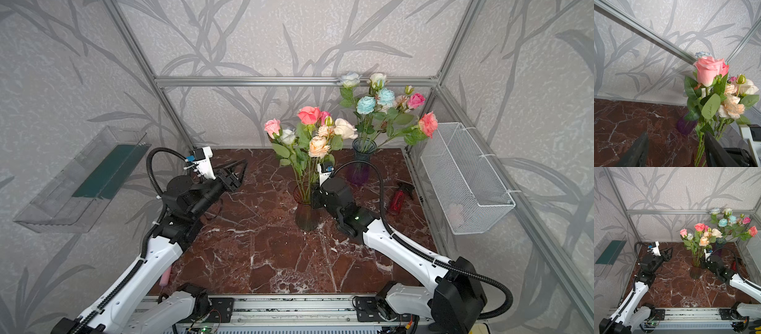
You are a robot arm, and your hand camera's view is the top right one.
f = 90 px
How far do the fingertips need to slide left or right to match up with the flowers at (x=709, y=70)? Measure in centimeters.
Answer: 6.8 cm to the right
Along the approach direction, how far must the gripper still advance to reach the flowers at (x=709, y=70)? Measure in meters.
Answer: 0.112 m
